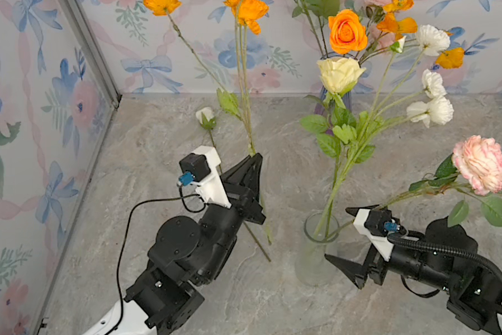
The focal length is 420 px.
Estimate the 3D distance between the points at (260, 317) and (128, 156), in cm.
55.0
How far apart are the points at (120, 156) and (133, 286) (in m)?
0.62
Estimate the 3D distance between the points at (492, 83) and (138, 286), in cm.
111.9
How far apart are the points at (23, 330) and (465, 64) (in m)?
1.26
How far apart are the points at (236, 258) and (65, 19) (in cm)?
70.7
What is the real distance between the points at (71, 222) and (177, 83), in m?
0.47
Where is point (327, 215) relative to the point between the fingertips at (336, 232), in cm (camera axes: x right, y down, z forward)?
-1.4, -2.9, 1.8
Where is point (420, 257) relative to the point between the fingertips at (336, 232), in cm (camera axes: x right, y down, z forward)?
12.5, 2.2, -7.8
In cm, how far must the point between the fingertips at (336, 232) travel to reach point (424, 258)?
16.5
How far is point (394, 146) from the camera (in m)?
1.12
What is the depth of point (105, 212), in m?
1.00
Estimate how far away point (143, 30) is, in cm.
109.7
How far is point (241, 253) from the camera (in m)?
0.93
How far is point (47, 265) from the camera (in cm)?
94.2
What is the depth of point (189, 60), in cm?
117.5
